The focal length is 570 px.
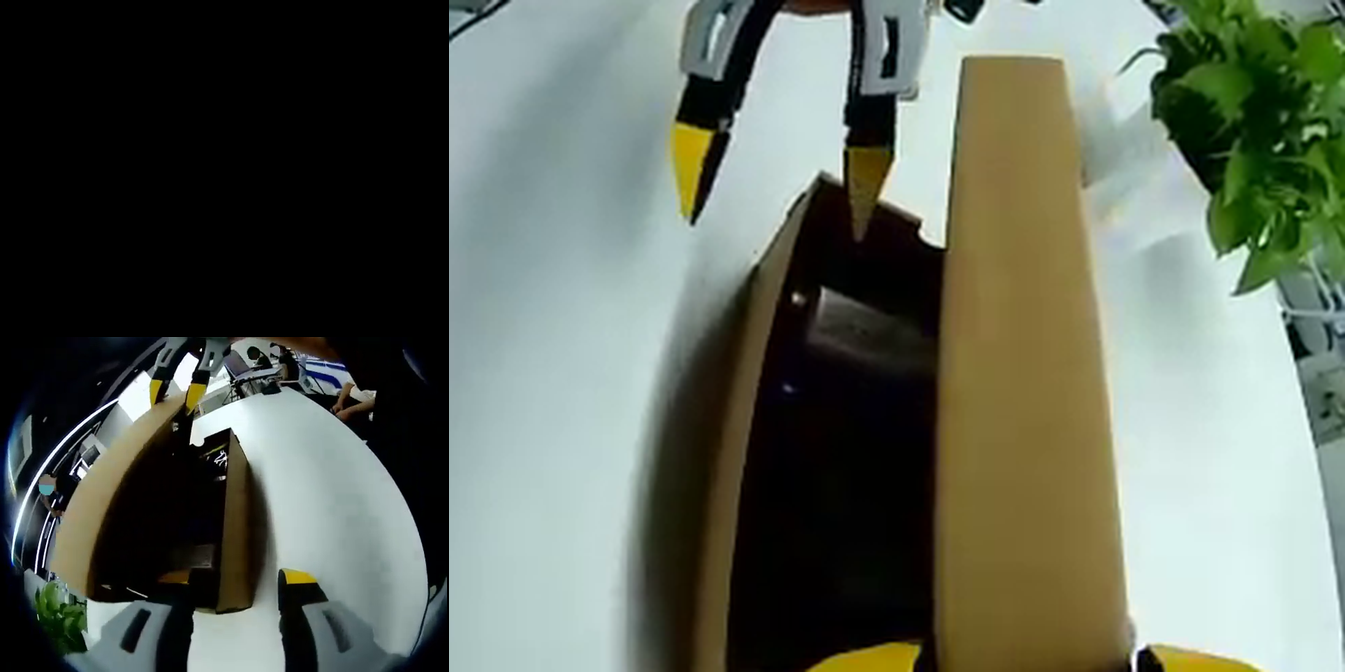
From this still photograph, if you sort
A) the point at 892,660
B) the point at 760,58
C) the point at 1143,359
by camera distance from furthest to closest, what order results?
1. the point at 1143,359
2. the point at 760,58
3. the point at 892,660

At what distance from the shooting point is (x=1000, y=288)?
144 millimetres

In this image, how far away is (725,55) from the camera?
214 millimetres

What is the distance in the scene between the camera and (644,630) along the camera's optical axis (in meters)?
0.224

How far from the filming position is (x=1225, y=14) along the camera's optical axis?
435 mm

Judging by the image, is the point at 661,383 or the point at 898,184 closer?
the point at 661,383

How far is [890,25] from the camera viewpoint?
0.705ft

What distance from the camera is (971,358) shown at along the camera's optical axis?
135 millimetres

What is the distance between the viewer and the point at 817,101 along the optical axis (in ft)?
1.433

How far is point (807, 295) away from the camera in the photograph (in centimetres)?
27.5

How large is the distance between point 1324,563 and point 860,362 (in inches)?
30.87

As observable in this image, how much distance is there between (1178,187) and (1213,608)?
422 millimetres

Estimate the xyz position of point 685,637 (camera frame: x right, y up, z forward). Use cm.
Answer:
(-10.8, -13.8, 23.2)

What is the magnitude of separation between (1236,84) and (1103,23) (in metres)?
0.753

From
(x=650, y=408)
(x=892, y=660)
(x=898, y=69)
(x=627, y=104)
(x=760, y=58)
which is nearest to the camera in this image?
(x=892, y=660)

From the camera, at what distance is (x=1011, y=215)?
6.13 inches

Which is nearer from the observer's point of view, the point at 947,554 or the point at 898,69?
the point at 947,554

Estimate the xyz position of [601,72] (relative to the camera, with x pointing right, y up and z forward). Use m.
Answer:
(-0.218, 0.190, 0.336)

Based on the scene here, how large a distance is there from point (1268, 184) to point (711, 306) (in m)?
0.476

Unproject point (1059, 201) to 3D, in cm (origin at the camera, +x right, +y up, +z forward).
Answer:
(4.6, 4.0, 15.6)

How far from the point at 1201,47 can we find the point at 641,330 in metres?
0.546

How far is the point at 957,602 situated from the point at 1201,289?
2.321ft

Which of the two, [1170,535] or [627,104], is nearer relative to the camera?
[627,104]
